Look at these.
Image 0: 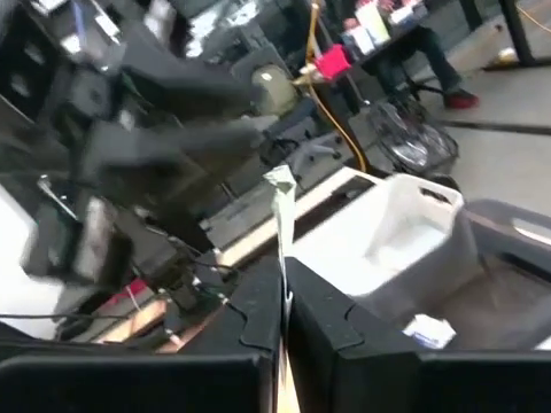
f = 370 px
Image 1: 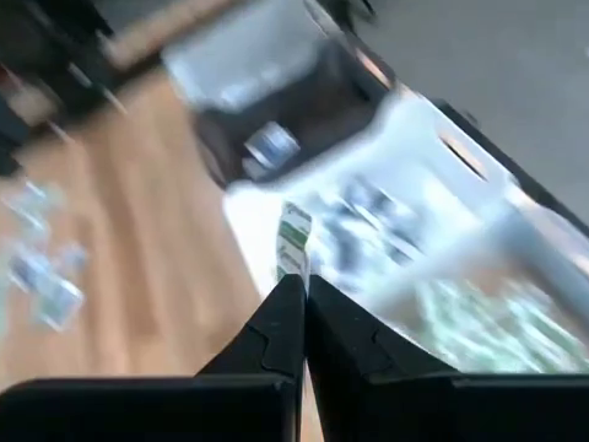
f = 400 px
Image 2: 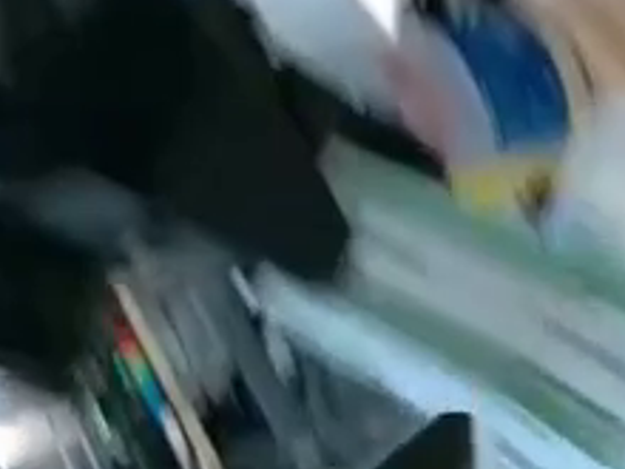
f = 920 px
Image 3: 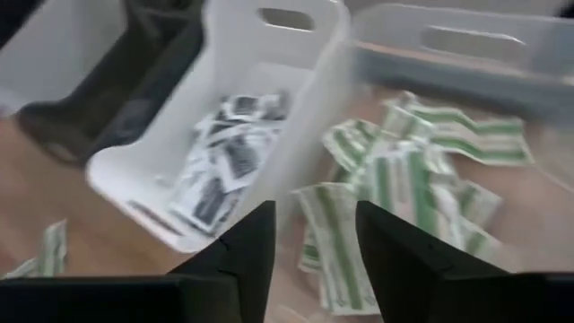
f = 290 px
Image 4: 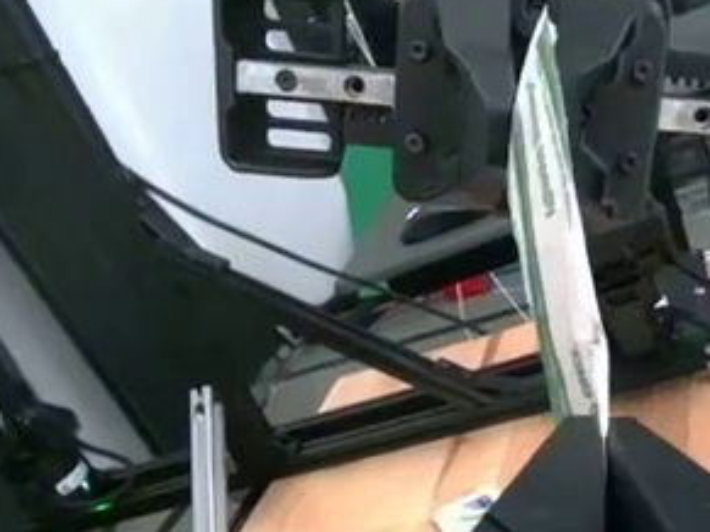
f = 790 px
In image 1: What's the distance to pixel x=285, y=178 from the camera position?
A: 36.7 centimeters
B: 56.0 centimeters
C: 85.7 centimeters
A: 36.7 centimeters
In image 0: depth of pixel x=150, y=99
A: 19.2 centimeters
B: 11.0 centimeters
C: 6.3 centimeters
A: 19.2 centimeters
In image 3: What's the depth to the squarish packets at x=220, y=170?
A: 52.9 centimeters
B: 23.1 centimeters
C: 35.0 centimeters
B: 23.1 centimeters
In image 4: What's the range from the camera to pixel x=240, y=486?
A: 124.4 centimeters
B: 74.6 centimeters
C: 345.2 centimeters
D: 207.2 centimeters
B: 74.6 centimeters
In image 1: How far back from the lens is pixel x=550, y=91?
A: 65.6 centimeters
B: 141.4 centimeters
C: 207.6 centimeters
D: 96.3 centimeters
B: 141.4 centimeters
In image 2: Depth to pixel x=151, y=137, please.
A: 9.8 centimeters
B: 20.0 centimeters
B: 20.0 centimeters
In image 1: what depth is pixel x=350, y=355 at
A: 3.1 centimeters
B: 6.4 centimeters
B: 6.4 centimeters
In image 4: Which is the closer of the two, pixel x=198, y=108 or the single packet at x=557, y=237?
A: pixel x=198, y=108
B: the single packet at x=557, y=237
B: the single packet at x=557, y=237
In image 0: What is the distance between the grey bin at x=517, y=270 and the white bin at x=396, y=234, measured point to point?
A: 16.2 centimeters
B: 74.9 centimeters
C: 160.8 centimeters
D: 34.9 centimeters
A: 16.2 centimeters
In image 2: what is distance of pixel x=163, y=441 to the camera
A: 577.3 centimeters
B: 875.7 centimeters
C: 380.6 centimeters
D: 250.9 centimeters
C: 380.6 centimeters
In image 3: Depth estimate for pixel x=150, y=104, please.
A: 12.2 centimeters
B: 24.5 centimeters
B: 24.5 centimeters
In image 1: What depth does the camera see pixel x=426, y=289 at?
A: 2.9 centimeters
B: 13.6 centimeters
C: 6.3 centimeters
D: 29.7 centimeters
D: 29.7 centimeters
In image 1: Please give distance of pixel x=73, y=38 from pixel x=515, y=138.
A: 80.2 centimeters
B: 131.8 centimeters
B: 131.8 centimeters
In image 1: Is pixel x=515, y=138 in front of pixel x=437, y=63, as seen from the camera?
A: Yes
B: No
A: Yes
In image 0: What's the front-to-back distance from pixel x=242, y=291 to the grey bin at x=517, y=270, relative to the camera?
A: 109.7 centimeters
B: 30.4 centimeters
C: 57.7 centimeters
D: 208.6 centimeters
B: 30.4 centimeters
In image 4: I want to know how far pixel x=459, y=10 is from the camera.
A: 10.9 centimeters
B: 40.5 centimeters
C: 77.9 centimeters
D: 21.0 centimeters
D: 21.0 centimeters
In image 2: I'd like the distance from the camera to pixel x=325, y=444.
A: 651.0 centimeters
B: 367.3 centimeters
B: 367.3 centimeters
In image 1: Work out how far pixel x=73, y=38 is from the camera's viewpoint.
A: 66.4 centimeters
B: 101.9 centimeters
A: 66.4 centimeters
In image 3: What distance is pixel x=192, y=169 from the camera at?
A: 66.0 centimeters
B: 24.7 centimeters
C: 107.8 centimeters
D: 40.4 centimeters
B: 24.7 centimeters
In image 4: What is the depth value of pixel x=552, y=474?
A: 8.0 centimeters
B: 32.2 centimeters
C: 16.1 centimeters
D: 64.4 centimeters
A: 8.0 centimeters
